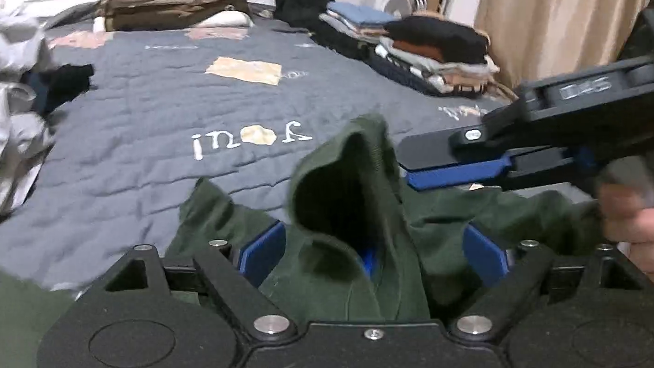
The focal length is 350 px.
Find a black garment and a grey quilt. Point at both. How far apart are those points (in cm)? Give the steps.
Black garment: pixel (461, 45), depth ≈ 94.6 cm
Grey quilt: pixel (157, 122), depth ≈ 47.7 cm
Offset in the image plane ≈ 64.4 cm
Depth offset = 94.6 - 47.7 = 46.9 cm
Total distance = √(offset in the image plane² + depth offset²) = √(64.4² + 46.9²) = 79.7 cm
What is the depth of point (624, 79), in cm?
11.3
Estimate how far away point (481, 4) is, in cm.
178.3
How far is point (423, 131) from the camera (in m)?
0.662
